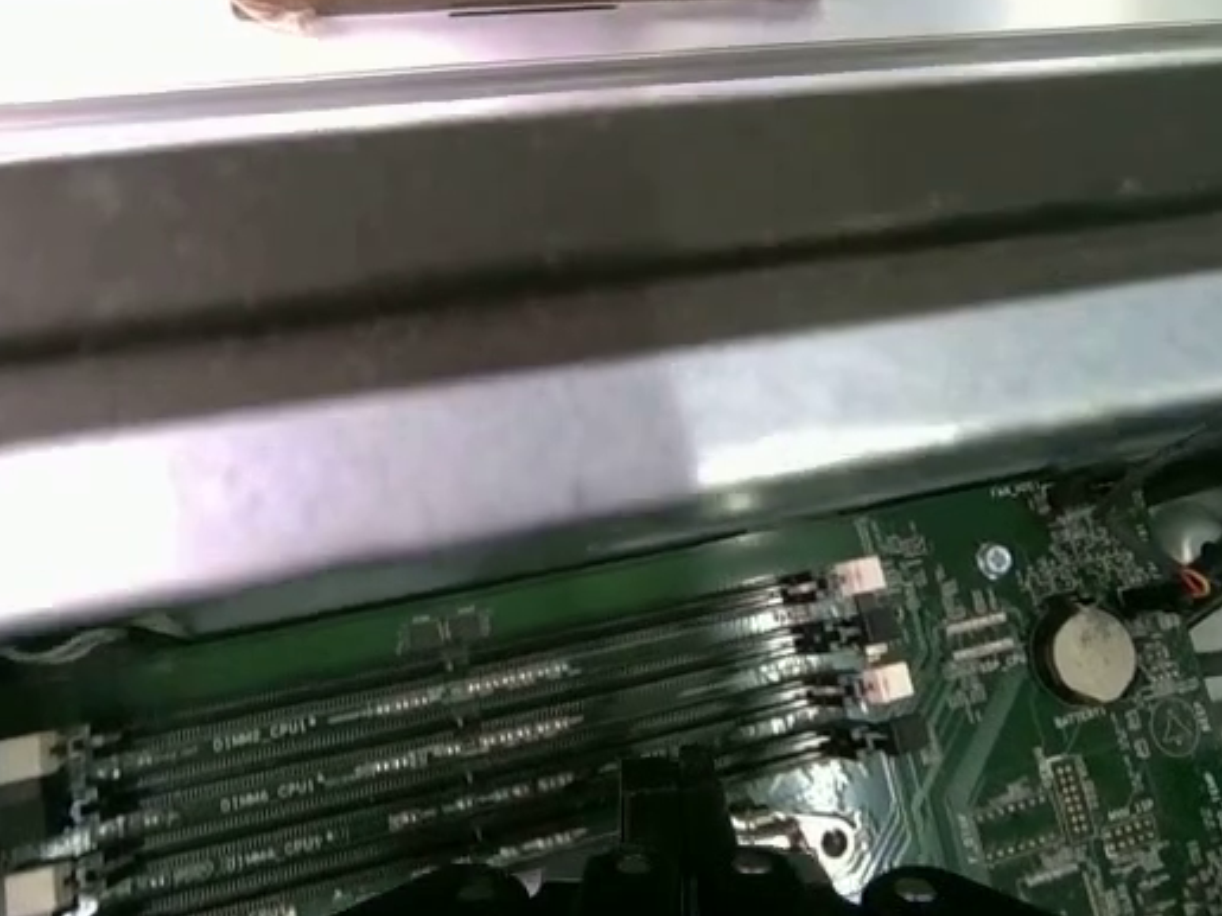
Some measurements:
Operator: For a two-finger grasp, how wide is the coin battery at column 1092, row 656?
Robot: Best guess: 2.4 cm.
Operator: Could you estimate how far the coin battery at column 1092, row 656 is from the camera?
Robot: It's 19.9 cm away.
